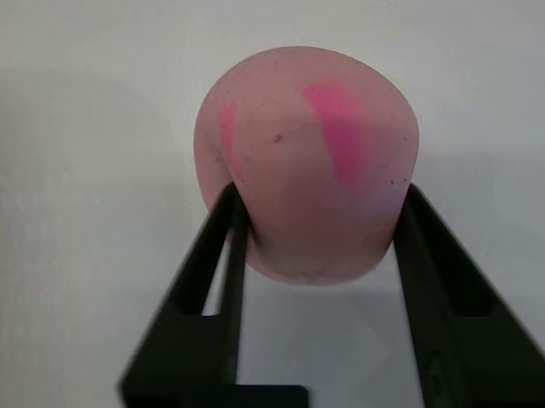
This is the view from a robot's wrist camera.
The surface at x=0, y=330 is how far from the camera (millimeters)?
160 millimeters or so.
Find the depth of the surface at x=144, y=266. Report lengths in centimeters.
It's about 15.3 centimeters away.
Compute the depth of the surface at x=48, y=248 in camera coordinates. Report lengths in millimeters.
Close to 156 millimeters.
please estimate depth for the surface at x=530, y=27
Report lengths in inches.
Approximately 5.4 inches.
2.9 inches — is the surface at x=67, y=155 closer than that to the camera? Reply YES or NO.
NO
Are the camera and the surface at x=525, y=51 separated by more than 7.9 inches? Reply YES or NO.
NO
